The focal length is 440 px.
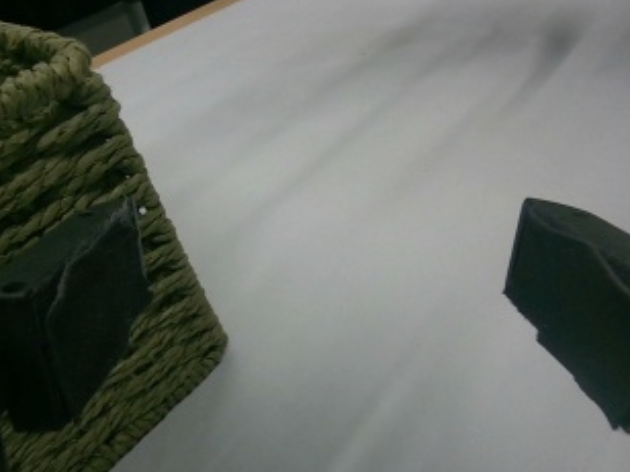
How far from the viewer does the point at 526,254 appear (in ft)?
0.294

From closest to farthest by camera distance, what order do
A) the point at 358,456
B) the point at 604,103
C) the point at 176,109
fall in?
1. the point at 358,456
2. the point at 604,103
3. the point at 176,109

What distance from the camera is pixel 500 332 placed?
0.547ft

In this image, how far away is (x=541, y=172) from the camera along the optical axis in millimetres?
231

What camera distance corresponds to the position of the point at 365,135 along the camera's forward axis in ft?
0.901

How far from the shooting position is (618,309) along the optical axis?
0.071 m

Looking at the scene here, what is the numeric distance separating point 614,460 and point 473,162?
0.502 ft

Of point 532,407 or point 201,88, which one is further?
point 201,88

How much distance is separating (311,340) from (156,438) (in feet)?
0.215

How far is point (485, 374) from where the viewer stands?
155 mm

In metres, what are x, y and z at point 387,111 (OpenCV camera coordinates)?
(0.047, -0.082, 0.294)

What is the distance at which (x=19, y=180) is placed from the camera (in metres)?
0.092

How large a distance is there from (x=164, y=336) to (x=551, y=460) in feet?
0.410

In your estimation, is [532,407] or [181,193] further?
[181,193]

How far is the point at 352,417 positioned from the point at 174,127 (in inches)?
9.52

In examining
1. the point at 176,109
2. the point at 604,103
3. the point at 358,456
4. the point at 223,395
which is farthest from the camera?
the point at 176,109

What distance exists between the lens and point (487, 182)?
22.9 centimetres

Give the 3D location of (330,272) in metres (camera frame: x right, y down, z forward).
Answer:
(0.007, 0.016, 0.197)

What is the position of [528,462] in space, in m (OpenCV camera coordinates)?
(0.064, 0.068, 0.134)

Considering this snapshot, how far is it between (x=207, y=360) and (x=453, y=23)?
0.365 m

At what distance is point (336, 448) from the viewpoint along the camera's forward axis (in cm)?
14.2

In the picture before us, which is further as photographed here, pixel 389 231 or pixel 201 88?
pixel 201 88

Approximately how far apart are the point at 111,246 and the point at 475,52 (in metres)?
0.340
